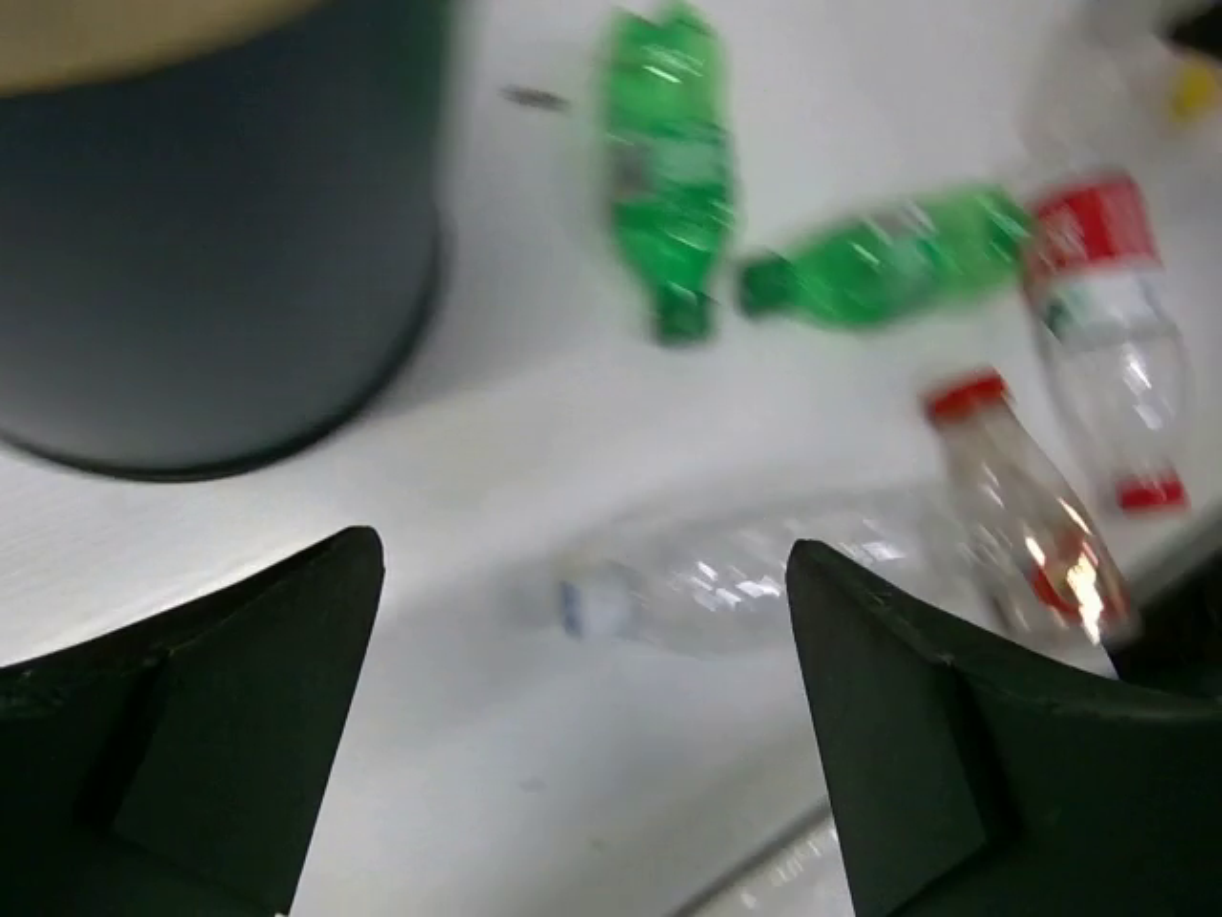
If the picture were mirrored vertically, on which side of the brownish red-capped bottle located at (x=1051, y=577) would the green bottle located at (x=663, y=81) show up, right or left?
Answer: Left.
If you sort the brownish red-capped bottle located at (x=1051, y=577) and the green bottle located at (x=663, y=81) by negative x ascending, which is at index 0, the green bottle located at (x=663, y=81) or the brownish red-capped bottle located at (x=1051, y=577)?
Answer: The brownish red-capped bottle.
With y measured downward from the top of the image, whose center has the lower y number, the green bottle located at (x=663, y=81) or the brownish red-capped bottle located at (x=1051, y=577)?
Answer: The green bottle.
